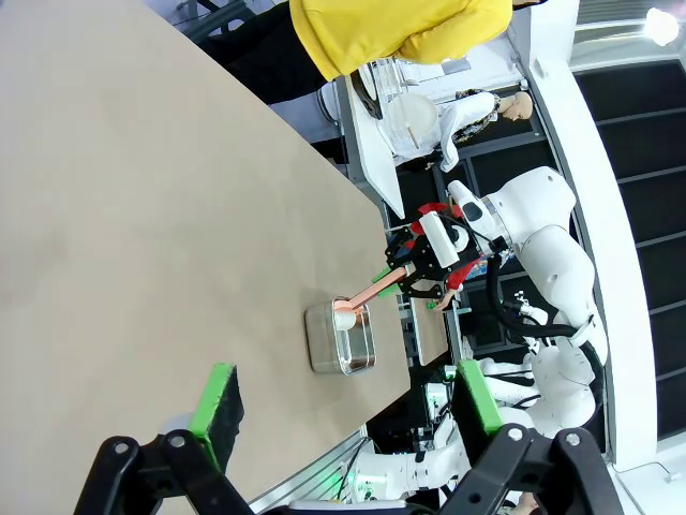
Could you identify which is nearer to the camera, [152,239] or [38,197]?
[38,197]

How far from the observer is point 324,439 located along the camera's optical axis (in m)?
0.576

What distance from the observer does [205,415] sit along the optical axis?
0.359 ft

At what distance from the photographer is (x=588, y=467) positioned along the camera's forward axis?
0.075 m

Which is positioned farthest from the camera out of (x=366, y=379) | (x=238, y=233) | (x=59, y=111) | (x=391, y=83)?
(x=391, y=83)

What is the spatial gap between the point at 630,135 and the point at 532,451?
5.423 meters

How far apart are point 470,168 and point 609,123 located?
2.003m

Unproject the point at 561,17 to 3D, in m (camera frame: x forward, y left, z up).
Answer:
(3.215, -2.426, 2.719)

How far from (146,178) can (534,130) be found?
5.157 meters

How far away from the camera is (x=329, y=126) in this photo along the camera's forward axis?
3.113m

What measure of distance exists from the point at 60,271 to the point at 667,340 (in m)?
5.262

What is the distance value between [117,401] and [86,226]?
14.6 centimetres

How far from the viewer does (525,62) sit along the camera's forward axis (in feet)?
13.858

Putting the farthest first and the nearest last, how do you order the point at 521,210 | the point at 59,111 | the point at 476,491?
the point at 521,210 > the point at 59,111 > the point at 476,491

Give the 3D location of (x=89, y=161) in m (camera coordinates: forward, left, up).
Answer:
(0.284, 0.222, 0.089)

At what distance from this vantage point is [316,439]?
55.4cm

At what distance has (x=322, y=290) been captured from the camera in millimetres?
695

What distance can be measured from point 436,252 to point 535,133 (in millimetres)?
4859

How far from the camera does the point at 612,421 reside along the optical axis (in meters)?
3.526

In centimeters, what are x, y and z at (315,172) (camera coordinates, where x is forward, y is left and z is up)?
(79.5, 5.5, 19.0)

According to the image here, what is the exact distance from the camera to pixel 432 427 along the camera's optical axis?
201.5cm

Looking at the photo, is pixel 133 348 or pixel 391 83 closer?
pixel 133 348

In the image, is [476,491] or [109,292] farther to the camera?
[109,292]
